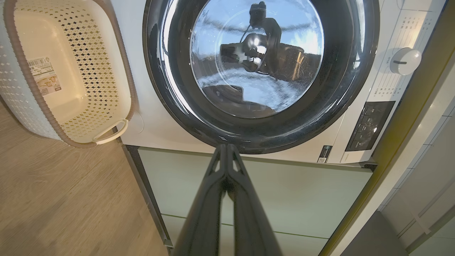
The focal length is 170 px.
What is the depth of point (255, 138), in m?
0.461
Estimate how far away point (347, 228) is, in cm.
62.2
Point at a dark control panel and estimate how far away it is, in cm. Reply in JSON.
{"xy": [369, 124], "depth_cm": 44.2}
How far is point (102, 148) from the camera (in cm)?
56.8
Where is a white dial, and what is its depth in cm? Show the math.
Location: (405, 60)
Endpoints: (401, 75), (409, 47)
Span in pixels = sqrt((409 - 401)^2 + (75 - 47)^2) = 29 px
True span ≈ 5.7 cm
Distance from the camera = focal length * true span / span in pixels = 170 * 5.7 / 29 = 33.4 cm
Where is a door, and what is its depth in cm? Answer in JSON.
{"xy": [356, 70], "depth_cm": 36.6}
